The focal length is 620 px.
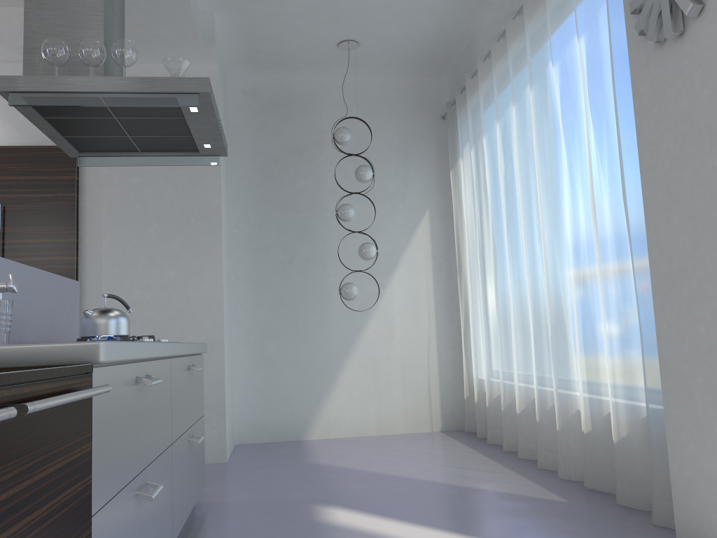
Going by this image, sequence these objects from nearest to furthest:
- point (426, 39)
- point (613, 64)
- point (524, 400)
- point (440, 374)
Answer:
point (613, 64) < point (524, 400) < point (426, 39) < point (440, 374)

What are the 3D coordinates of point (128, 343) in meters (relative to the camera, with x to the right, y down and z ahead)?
(-0.66, 0.21, 1.78)

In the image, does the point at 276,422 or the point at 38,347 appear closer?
the point at 38,347

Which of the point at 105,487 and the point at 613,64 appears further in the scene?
the point at 613,64

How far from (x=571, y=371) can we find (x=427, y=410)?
240 centimetres

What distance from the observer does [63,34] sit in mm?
3045

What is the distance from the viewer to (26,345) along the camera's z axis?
1.51 metres

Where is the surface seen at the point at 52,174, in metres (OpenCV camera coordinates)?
(-2.37, -0.73, 4.81)

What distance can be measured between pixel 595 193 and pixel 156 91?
87.7 inches

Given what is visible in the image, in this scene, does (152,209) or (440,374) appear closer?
(152,209)

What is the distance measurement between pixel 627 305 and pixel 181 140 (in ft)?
8.29

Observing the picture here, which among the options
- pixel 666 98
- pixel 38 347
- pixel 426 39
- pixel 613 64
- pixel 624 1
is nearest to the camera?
pixel 38 347

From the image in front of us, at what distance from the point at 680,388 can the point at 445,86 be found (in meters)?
4.45

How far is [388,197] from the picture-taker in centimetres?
608

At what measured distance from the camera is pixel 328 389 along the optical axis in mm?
5787

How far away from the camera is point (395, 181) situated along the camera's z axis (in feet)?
20.0

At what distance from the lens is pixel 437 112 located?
246 inches

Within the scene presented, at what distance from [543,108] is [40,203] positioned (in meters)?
3.75

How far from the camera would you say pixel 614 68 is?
9.93ft

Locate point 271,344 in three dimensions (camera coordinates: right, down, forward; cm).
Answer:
(-81, 70, 577)

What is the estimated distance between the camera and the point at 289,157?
6.01 m

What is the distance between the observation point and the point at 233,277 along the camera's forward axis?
5.81 metres

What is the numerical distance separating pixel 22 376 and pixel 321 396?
4.78 metres
